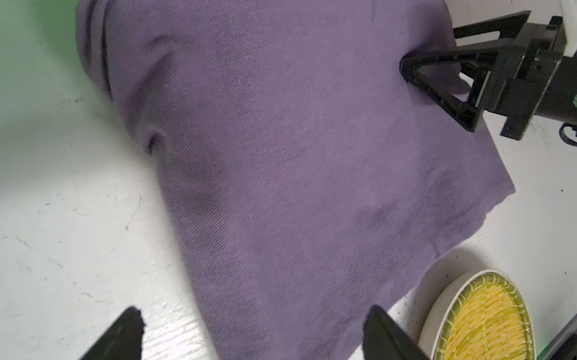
Pixel (295,104) is how far from the camera? Report lengths in cm.
19.4
Is the cloth near (288,140) farther from the camera than pixel (445,219)?
nope
At what distance from the camera does pixel (217,115) appear? Report lengths in cm.
16.4
